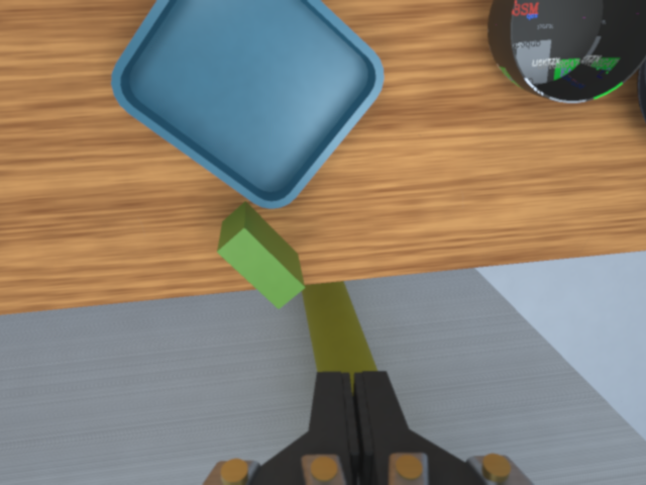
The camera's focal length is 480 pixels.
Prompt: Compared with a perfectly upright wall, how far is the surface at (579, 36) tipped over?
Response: about 90 degrees

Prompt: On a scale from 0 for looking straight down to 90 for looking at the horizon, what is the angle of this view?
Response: about 24 degrees

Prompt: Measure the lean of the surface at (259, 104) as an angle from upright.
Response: about 90 degrees

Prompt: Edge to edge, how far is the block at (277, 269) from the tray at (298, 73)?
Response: about 0.011 m

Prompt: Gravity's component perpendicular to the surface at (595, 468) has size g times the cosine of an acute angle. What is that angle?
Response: about 90 degrees

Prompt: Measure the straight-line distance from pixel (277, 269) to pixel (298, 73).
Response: about 0.165 m

